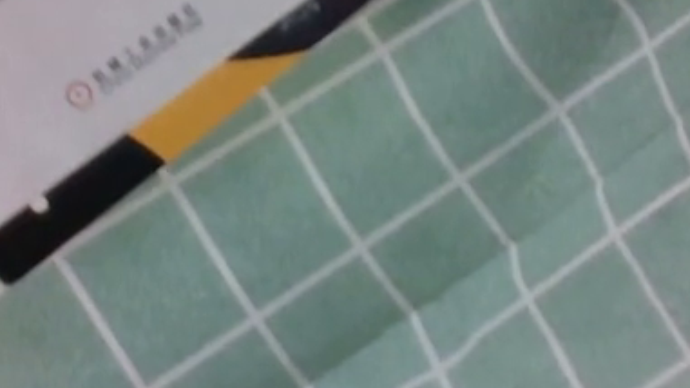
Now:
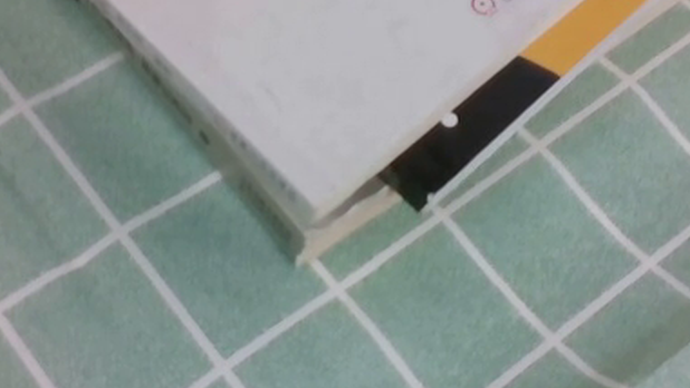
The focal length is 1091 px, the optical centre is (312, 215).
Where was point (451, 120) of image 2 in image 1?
[42, 205]
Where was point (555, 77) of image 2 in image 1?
[159, 161]
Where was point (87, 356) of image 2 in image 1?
out of view
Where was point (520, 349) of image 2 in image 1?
out of view
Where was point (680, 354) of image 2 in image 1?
out of view
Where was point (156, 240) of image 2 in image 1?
out of view
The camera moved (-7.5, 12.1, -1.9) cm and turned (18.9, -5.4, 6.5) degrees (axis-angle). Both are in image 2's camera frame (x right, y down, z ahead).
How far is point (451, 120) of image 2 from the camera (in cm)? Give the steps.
Same point in image 1: (42, 205)
Lens distortion: small
Without the rotation = (42, 205) rotated by (-18.9, 5.4, -6.5) degrees = (159, 600)
Shift in y = 600 - 120 = 480 px
Pixels from centre = 600 - 215 = 385 px
Depth = (focal length * move down - pixels from centre * move ahead) / shift = (1091 * 12.1 - 385 * (-1.9)) / 480 = (13201.1 - (-731.5)) / 480 = 13932.6 / 480 = 29.0 cm
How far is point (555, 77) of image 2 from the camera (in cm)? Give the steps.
Same point in image 1: (159, 161)
Lens distortion: small
Without the rotation = (159, 161) rotated by (-18.9, 5.4, -6.5) degrees = (275, 540)
Shift in y = 540 - 77 = 463 px
Pixels from centre = 540 - 215 = 325 px
Depth = (focal length * move down - pixels from centre * move ahead) / shift = (1091 * 12.1 - 325 * (-1.9)) / 463 = (13201.1 - (-617.5)) / 463 = 13818.6 / 463 = 29.8 cm
